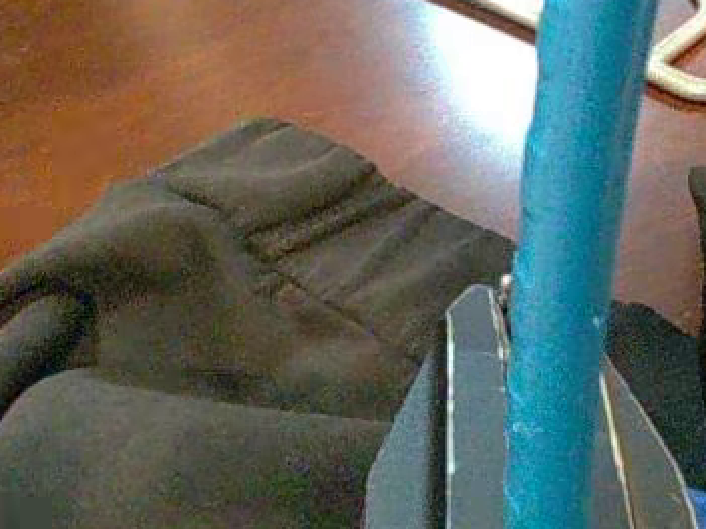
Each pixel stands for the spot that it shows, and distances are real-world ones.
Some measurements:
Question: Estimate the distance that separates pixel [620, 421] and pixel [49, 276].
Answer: 6.5 inches

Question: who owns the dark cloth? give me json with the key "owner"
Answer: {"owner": "can't tell from the photo"}

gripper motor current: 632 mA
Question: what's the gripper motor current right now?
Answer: the gripper motor current is 632 mA.

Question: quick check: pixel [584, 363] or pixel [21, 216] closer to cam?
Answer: Pixel [584, 363]

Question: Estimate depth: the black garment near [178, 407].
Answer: 5.7 inches

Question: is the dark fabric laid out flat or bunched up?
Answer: bunched up and wrinkled

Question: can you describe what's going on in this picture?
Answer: a dark piece of fabric with a gathered band lies bunched up on a shiny reddish-brown wooden surface. a blue tube-shaped thing and some dark grey pieces with pale edges stick up in front of it on the right. there's a pale, curved object near the top right corner, and a bright glare on the wood.

